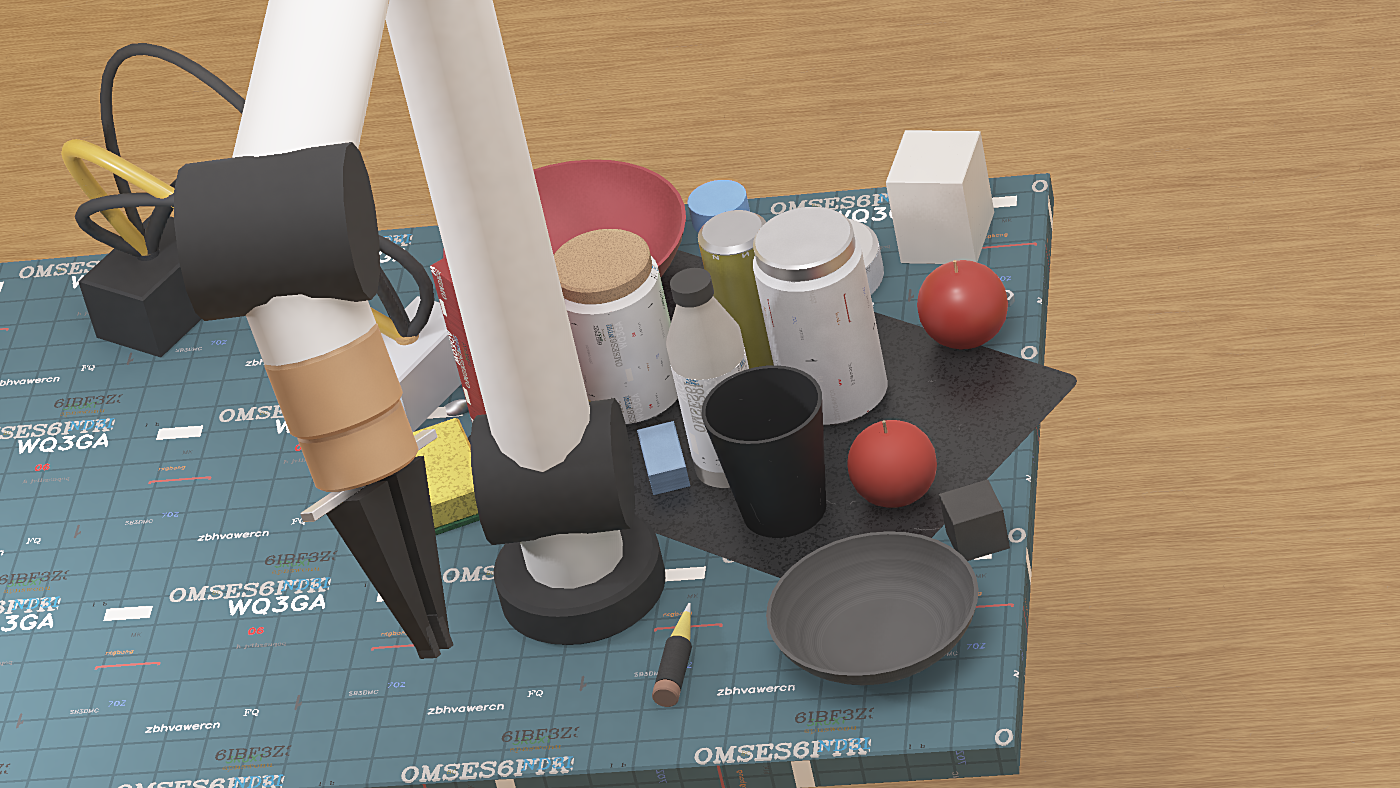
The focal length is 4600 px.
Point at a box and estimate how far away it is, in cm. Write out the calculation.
Position in the image: (940, 196)
Edges: (940, 131), (940, 263)
Span in pixels = 263 - 131 = 132 px
True span: about 10.2 cm
Distance from the camera = focal length * true span / span in pixels = 4600 * 10.2 / 132 = 355.5 cm
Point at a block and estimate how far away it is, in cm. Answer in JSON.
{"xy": [663, 458], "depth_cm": 340.5}
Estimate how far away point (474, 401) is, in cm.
345.8
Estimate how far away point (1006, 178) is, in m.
3.636
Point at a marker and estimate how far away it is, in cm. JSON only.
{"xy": [674, 663], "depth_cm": 322.9}
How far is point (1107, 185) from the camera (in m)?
4.728
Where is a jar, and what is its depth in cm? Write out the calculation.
Position in the image: (618, 321)
Edges: (598, 230), (643, 421)
Span in pixels = sqrt((643 - 598)^2 + (421 - 230)^2) = 196 px
True span: about 14.8 cm
Distance from the camera = focal length * true span / span in pixels = 4600 * 14.8 / 196 = 347.3 cm
